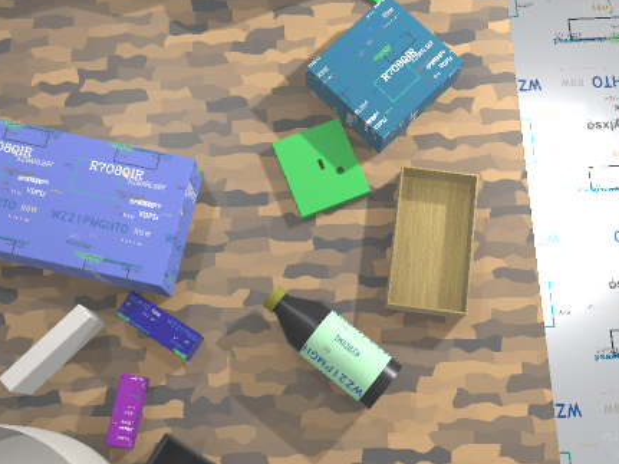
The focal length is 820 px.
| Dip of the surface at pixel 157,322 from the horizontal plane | 0° |
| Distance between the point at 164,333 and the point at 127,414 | 96 millimetres |
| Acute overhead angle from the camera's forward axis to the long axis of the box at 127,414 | 9° |
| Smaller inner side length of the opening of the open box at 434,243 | 86 millimetres |
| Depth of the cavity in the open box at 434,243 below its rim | 32 millimetres |
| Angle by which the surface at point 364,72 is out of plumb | 90° |
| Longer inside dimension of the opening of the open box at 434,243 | 161 millimetres |
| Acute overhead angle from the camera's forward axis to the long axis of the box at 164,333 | 59° |
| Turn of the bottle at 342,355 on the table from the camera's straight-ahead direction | 53° |
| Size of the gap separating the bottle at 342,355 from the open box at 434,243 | 44 millimetres |
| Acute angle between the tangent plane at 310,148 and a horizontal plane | 0° |
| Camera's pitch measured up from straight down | 14° |
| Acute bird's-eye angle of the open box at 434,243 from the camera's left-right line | 83° |
